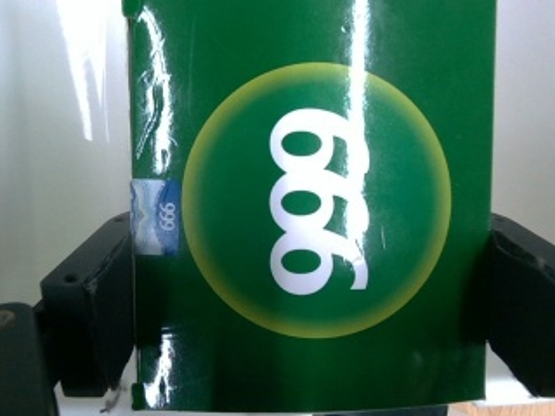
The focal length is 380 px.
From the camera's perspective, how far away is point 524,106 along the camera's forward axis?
0.230 metres

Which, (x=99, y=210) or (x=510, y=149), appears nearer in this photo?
(x=99, y=210)

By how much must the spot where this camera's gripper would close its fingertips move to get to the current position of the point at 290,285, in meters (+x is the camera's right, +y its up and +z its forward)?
(-0.005, -0.007, -0.045)

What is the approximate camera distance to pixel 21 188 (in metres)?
0.200

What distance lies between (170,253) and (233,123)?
1.01 inches

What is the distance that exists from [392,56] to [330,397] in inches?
2.47

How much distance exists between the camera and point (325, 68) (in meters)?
0.065

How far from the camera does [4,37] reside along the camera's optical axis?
0.641 ft

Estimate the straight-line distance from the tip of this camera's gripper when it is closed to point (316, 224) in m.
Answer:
0.046

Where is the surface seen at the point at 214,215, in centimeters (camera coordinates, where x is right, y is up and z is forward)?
(-1.1, -0.1, 6.6)

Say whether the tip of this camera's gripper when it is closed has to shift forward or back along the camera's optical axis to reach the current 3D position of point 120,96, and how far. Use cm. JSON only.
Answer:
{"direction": "forward", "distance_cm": 9.1}

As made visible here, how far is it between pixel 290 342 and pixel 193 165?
0.036 metres

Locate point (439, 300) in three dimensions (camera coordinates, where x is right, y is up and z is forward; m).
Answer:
(0.030, -0.017, 0.071)

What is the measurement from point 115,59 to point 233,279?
183mm

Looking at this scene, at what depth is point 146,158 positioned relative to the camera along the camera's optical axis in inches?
2.57

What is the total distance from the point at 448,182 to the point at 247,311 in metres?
0.043

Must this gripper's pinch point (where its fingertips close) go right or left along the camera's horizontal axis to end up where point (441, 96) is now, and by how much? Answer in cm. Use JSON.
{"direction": "right", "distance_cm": 2.2}

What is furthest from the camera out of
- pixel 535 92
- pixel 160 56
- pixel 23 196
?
pixel 535 92

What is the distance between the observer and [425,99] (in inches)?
2.63

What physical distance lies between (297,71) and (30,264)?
0.203m

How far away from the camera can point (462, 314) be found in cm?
7.2

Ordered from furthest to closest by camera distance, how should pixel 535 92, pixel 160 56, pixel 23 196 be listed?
pixel 535 92, pixel 23 196, pixel 160 56

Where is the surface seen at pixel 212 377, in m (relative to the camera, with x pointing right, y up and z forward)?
(-0.012, -0.031, 0.070)

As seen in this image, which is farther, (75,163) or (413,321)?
(75,163)

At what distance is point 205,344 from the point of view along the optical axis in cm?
6.9

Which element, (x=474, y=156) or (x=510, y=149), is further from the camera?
(x=510, y=149)

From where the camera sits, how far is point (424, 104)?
0.067 metres
